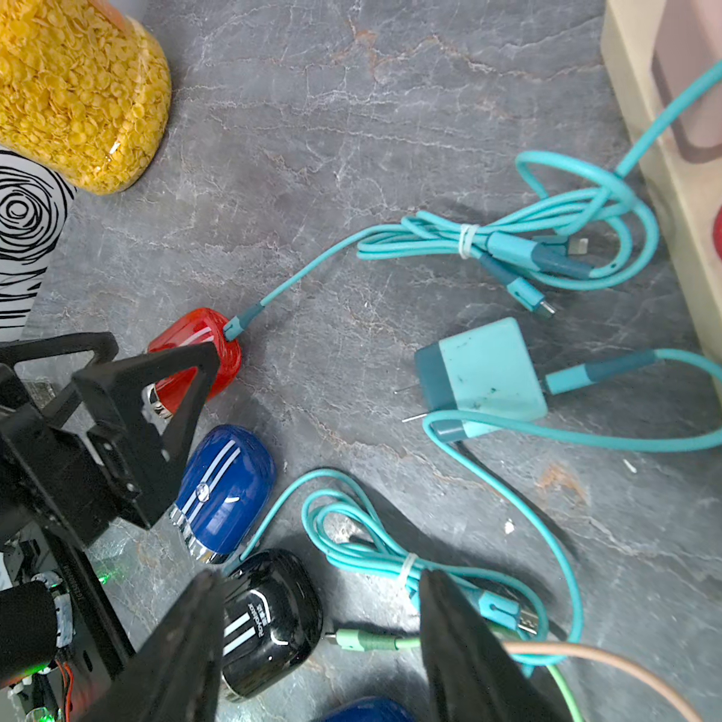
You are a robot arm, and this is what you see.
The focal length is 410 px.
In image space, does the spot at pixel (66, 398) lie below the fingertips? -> No.
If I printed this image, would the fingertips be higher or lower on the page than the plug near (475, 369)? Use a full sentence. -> The fingertips are lower in the image.
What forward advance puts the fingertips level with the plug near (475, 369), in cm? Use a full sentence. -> The forward distance from the fingertips along the gripper's pointing direction to the plug near (475, 369) is 8.8 cm.
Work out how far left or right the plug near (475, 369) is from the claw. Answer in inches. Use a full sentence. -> Seen from the wrist camera, the plug near (475, 369) is offset from the fingertips by 2.5 in to the right.
